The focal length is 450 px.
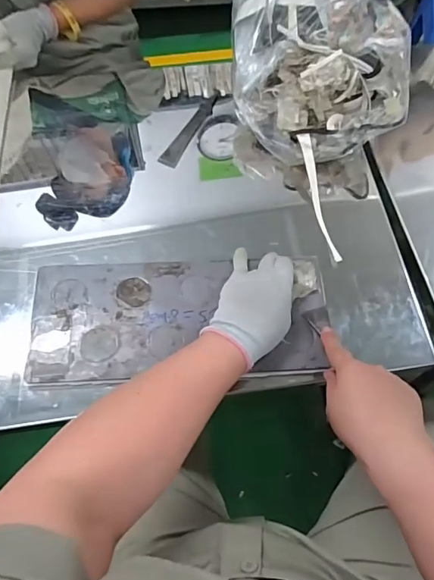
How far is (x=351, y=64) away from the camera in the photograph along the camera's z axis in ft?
1.905

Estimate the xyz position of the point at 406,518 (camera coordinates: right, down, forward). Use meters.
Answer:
(0.154, 0.187, 0.355)

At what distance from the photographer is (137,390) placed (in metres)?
0.391

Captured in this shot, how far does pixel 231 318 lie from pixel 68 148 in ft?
2.617

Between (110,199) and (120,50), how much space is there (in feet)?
1.521

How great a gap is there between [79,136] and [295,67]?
0.615m

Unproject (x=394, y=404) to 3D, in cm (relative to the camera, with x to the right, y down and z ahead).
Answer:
(16.0, 10.3, 39.7)

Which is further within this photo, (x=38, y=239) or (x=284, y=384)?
(x=38, y=239)

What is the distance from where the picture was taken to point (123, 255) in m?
0.592

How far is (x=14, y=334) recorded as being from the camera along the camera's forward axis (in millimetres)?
535

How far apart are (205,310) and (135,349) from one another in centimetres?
9.5

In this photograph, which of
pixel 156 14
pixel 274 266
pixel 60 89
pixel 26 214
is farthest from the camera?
pixel 156 14

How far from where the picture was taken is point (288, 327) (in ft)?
1.675

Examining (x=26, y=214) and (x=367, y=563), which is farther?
(x=26, y=214)

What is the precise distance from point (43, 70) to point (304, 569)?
90.6 centimetres

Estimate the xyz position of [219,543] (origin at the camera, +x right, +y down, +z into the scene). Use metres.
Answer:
(0.002, 0.244, 0.425)

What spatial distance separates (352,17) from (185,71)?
1388mm

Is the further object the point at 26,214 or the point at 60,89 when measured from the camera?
the point at 26,214

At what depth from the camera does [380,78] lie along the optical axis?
60.8 cm

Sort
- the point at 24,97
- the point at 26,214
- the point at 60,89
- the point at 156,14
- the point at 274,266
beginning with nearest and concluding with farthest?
the point at 274,266
the point at 24,97
the point at 60,89
the point at 26,214
the point at 156,14

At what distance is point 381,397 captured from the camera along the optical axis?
400mm

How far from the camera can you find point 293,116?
0.631 metres

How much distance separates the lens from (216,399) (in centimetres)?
43.6
